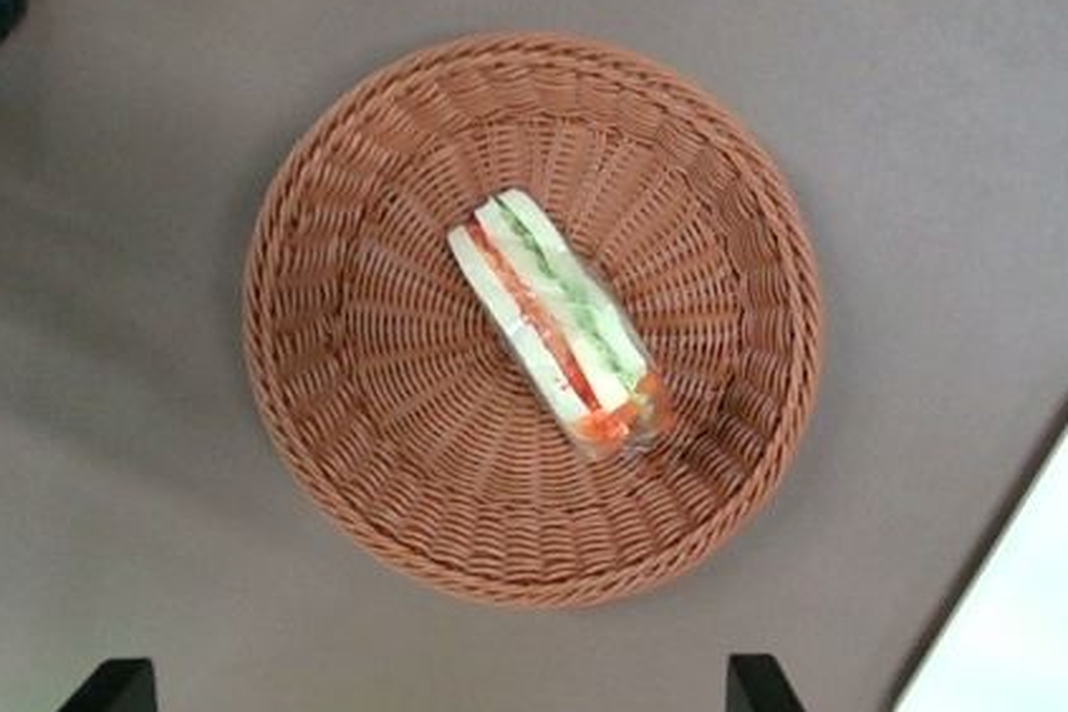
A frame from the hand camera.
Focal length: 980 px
Of the sandwich at (556, 321) and the basket at (382, 460), the more compact one in real life is the sandwich.
Which way the sandwich at (556, 321) moves to reach the basket at (382, 460), left or right in the image: left.
The sandwich at (556, 321) is the target; the vertical direction the basket at (382, 460) needs to travel in the image is up.
